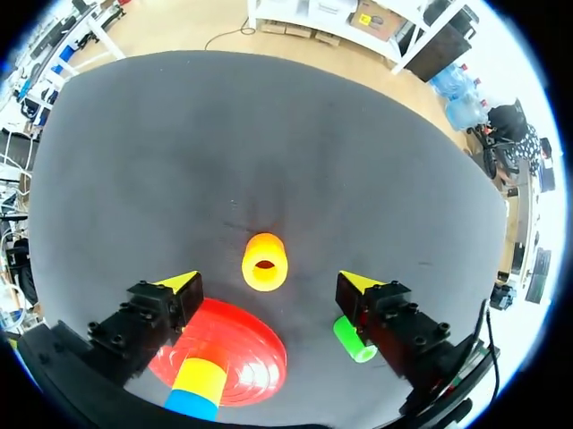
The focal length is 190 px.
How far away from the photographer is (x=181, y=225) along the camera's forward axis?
0.501ft

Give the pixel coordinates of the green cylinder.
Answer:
(355, 340)

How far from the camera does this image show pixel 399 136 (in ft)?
0.54

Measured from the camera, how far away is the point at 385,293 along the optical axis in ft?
0.22

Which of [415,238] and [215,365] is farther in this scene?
[415,238]

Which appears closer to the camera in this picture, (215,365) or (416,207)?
(215,365)

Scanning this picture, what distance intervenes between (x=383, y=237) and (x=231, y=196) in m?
0.15

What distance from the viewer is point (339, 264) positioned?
0.16 m

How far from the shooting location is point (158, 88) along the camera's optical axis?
15.2 centimetres

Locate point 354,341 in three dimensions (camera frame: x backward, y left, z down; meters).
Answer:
(-0.124, -0.068, 0.116)

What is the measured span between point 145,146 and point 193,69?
0.333ft

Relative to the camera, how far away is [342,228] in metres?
0.16

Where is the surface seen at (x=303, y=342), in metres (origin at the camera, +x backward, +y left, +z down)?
(-0.157, -0.028, 0.137)

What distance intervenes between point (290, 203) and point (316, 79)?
0.442 feet

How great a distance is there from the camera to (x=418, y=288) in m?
0.16

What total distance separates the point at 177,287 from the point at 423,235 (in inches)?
9.10

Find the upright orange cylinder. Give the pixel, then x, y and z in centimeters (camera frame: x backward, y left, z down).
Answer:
(264,261), at (-11.5, 0.7, 3.3)

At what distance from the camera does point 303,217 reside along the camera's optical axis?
0.16 m
